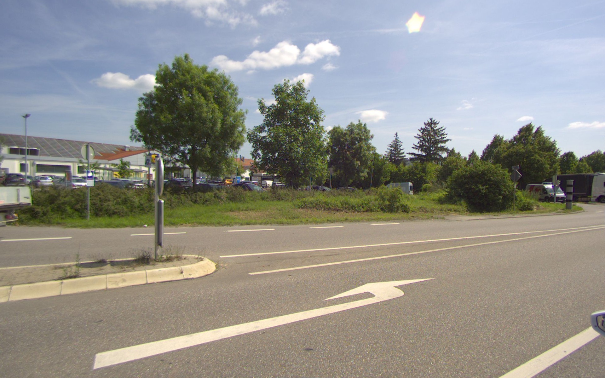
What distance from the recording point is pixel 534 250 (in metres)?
7.63

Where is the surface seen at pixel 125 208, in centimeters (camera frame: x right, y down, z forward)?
(-760, 69, 1319)

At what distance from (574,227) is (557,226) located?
55cm

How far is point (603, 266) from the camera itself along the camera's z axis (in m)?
6.32

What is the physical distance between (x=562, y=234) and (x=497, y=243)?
4.05 m

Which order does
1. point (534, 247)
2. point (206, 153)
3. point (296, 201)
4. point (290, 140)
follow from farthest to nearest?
1. point (290, 140)
2. point (296, 201)
3. point (206, 153)
4. point (534, 247)

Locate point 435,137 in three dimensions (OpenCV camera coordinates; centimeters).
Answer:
(3002, -1181, 7112)

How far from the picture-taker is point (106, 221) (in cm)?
1120

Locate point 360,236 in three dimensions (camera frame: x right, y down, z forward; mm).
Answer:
(1745, 1345, 9710)

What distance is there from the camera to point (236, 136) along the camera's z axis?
17.4 metres

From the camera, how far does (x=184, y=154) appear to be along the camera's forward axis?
16903 mm

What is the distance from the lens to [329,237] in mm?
9428

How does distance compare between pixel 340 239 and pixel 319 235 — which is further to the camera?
pixel 319 235

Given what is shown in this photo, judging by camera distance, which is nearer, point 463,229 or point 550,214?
point 463,229

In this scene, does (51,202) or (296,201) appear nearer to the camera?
(51,202)

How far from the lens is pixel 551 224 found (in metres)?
13.7

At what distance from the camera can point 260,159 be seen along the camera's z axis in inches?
941

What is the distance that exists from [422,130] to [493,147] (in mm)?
31627

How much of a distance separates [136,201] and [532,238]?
15035 mm

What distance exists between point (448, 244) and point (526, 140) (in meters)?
41.0

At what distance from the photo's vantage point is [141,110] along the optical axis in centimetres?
1745

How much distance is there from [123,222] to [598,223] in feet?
66.9

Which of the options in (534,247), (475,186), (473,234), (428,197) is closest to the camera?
(534,247)
